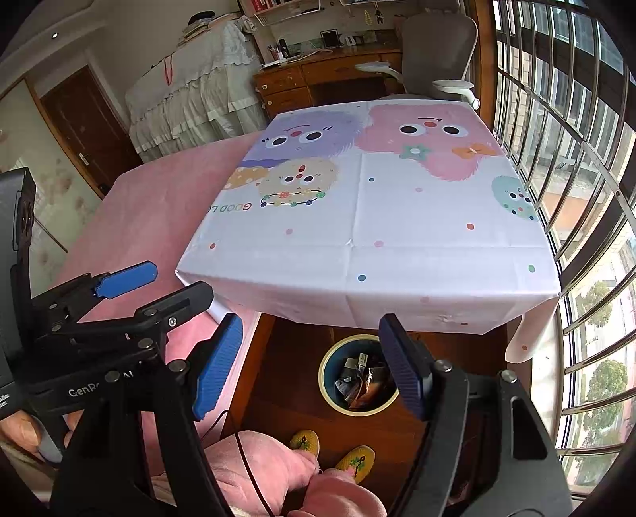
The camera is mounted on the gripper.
| distance from camera to the bin at 359,376 | 68 centimetres |
| point-to-point distance the point at 131,310–the bin at 359,376 | 76 centimetres |
| 3D distance between the point at 484,216 and the point at 324,65 | 143 centimetres |
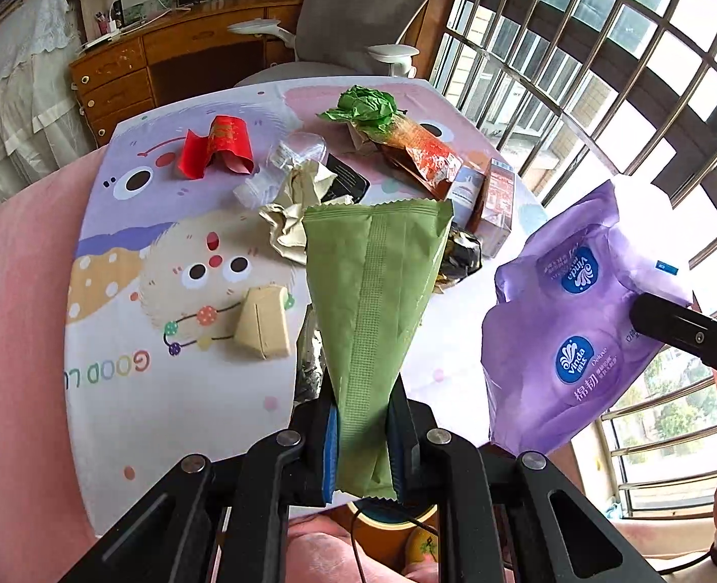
| distance from camera to the table at 169,411 | 22 centimetres |
| point-to-point distance the table at 169,411–the point at 161,404 | 1 centimetre |
| 3D distance between the tan folded packet at 265,325 and the orange bag at 397,127 | 31 centimetres |
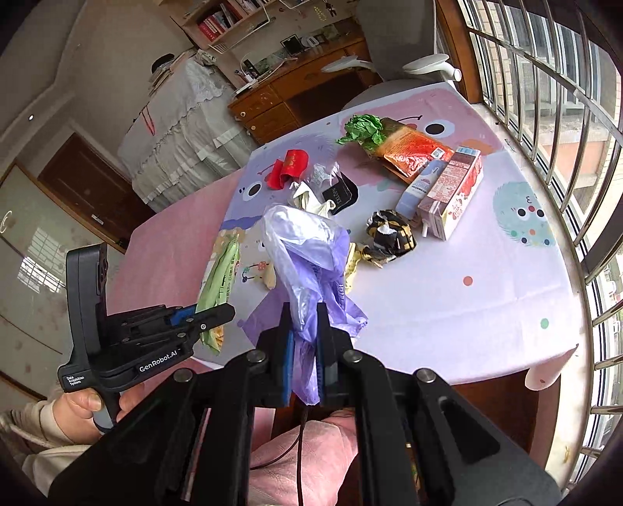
| distance from camera to the black-gold wrapper at 389,234 | 28 centimetres |
| point-to-point distance the black-gold wrapper at 389,234–the purple tissue pack wrapper at 308,257 | 18 centimetres |
| 3D distance between the point at 139,349 and the point at 338,286 | 14 centimetres |
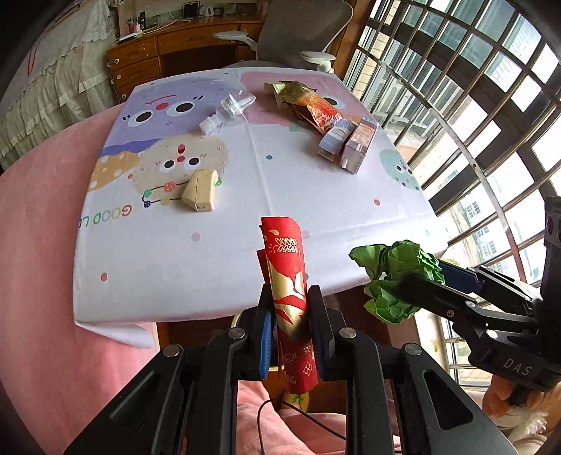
| distance from camera to the foil snack bag at 309,102 | 38 centimetres |
| point-to-point distance the cartoon tablecloth at 280,209–the foil snack bag at 309,102 | 26 centimetres |
| 3D distance between the beige box at 199,190 and the point at 322,165 | 21 centimetres |
